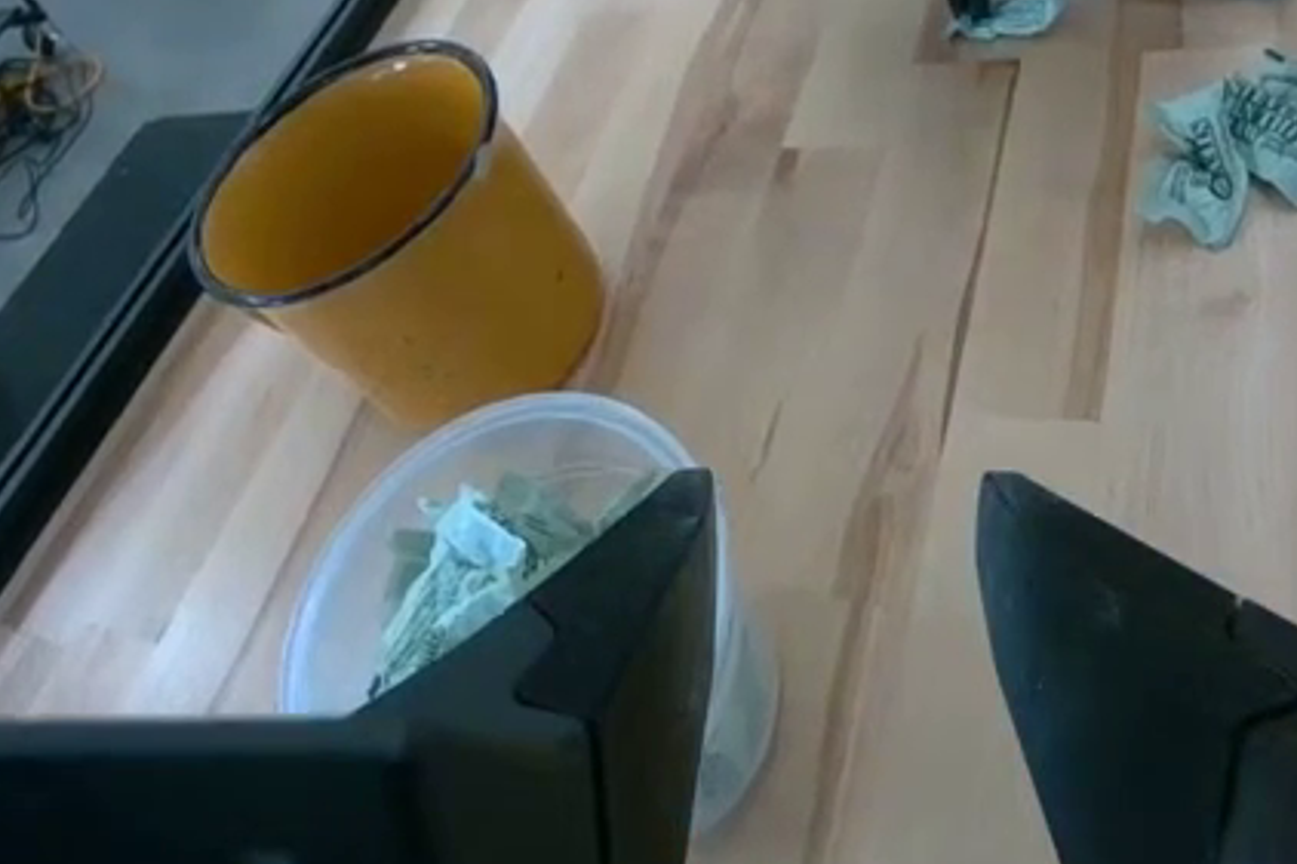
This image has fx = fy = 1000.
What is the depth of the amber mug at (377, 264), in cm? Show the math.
True span ≈ 9.4 cm
Endpoints: (271, 325), (538, 173)
Span in pixels = √((538 − 271)² + (325 − 173)²) = 307 px
Depth = focal length × true span ÷ span in pixels = 1000 × 9.4 ÷ 307 = 30.6 cm
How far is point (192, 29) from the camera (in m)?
2.62
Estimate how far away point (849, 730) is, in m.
0.26
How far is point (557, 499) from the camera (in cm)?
23.8
